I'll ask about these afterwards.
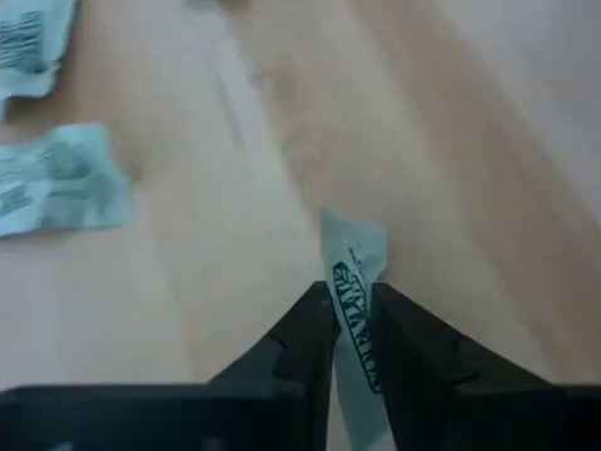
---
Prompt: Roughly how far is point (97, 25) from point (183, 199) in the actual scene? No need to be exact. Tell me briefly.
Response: I'd say 8 cm.

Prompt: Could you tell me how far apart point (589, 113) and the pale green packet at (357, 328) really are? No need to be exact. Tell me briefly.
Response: Around 11 cm.

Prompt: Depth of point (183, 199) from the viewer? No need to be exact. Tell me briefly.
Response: Looks like 13 cm.

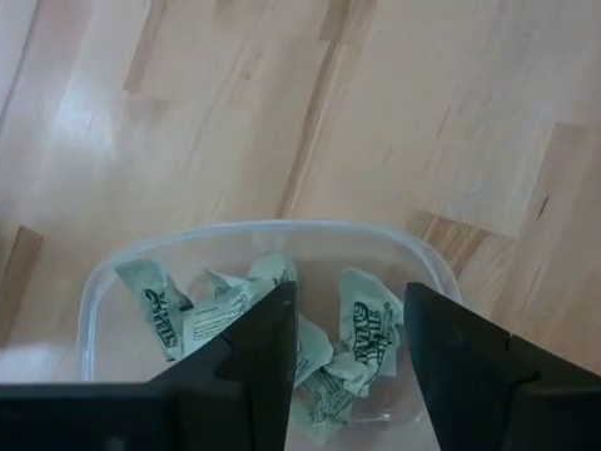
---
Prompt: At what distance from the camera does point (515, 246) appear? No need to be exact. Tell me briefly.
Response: Looks like 15 cm.

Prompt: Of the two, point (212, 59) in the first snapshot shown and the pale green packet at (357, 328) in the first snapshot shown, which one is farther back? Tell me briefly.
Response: The farther one is point (212, 59) in the first snapshot shown.

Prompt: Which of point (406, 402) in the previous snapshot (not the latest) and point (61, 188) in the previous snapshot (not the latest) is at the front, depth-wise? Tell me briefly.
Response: That would be point (406, 402) in the previous snapshot (not the latest).

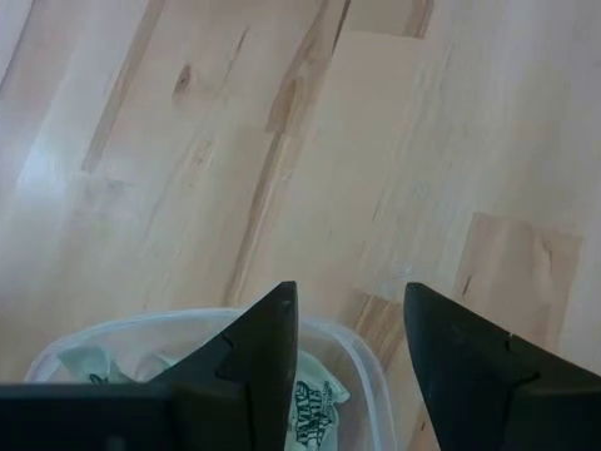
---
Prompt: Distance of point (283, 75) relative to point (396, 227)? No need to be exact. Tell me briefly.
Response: It's about 10 cm.

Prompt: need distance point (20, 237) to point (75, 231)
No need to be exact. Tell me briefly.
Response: They're about 4 cm apart.

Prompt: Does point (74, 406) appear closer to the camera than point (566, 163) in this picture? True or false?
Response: true

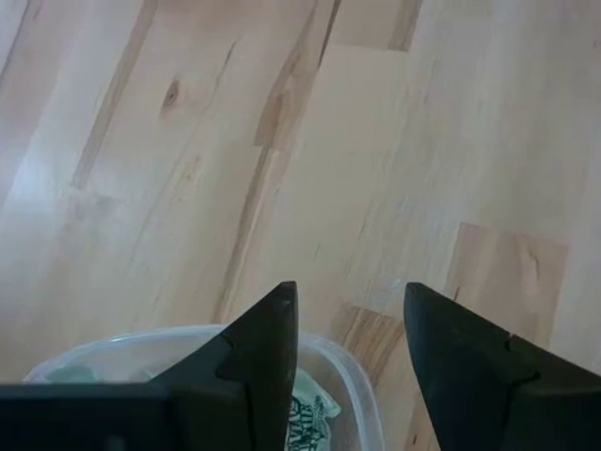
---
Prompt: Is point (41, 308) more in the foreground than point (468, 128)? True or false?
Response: false

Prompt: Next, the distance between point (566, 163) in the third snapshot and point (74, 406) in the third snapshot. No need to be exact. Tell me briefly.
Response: They're about 19 cm apart.

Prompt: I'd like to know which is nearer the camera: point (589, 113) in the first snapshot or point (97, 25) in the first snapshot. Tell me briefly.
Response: Closer: point (589, 113) in the first snapshot

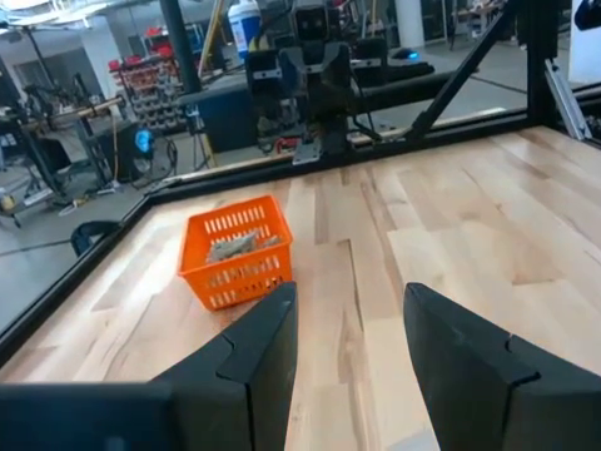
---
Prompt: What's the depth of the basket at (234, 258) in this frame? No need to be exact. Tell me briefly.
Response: Maybe 38 cm.

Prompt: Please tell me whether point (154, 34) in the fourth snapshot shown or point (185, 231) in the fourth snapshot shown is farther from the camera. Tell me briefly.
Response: point (154, 34) in the fourth snapshot shown

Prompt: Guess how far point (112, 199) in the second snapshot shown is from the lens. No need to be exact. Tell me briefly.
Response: Somewhere near 23 cm.

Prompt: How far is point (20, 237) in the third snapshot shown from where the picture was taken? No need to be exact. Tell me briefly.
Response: I'd say 25 cm.

